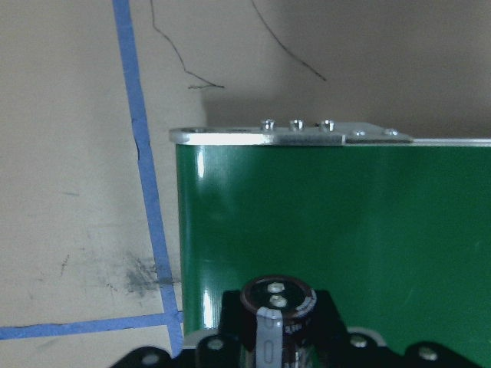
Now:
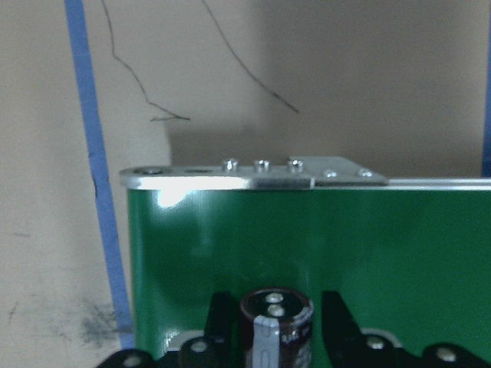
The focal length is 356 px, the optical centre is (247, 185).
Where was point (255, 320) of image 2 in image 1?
on the gripper
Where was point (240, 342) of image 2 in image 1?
on the gripper
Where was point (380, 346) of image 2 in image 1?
on the gripper
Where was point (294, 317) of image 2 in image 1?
on the gripper
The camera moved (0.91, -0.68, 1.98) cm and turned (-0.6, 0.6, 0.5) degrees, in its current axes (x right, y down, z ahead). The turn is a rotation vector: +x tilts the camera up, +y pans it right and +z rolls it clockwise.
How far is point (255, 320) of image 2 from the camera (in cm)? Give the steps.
Same point in image 1: it moves with the camera, so can't triangulate
Depth by eye: about 13.0 cm
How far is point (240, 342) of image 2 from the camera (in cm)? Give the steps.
Same point in image 1: it moves with the camera, so can't triangulate
Depth by eye: about 14.0 cm
